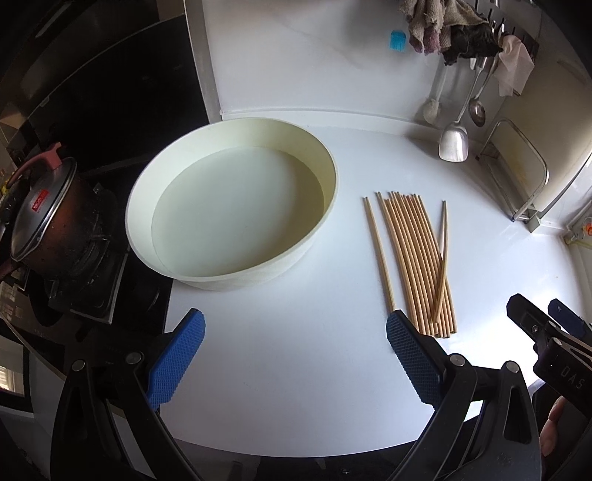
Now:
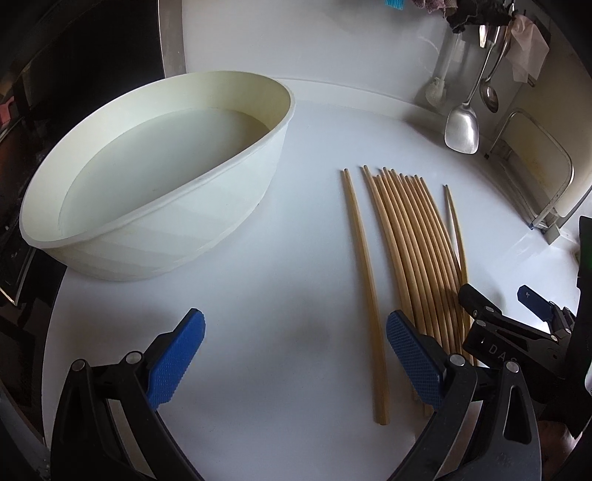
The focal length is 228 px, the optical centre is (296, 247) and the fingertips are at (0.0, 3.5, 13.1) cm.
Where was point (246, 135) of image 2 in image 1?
[296, 176]
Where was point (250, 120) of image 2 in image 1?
[294, 160]
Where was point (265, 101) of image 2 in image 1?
[305, 148]
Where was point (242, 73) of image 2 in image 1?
[281, 123]
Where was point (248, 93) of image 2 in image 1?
[289, 138]
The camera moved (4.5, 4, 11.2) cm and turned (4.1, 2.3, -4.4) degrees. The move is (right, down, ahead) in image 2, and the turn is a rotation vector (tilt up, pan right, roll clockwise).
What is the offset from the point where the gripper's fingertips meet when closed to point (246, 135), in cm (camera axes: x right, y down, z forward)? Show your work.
Same point in image 1: (296, 176)
Lens distortion: too large to triangulate
Estimated depth ≈ 20.9 cm
Right of the camera ≈ -5.0 cm
Down from the camera ≈ -11.4 cm
From the fingertips = (right, down, depth) - fingertips = (-5.0, -11.4, 20.9) - (0.0, 3.5, 13.1) = (-5.0, -14.9, 7.8) cm
Would closing now pinch that exact spot? no
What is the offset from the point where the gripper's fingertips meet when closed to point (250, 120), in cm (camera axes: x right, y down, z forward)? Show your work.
Same point in image 1: (294, 160)
Lens distortion: too large to triangulate
Estimated depth ≈ 22.7 cm
Right of the camera ≈ -5.2 cm
Down from the camera ≈ -14.4 cm
From the fingertips = (right, down, depth) - fingertips = (-5.2, -14.4, 22.7) - (0.0, 3.5, 13.1) = (-5.2, -17.9, 9.6) cm
Would closing now pinch that exact spot? no
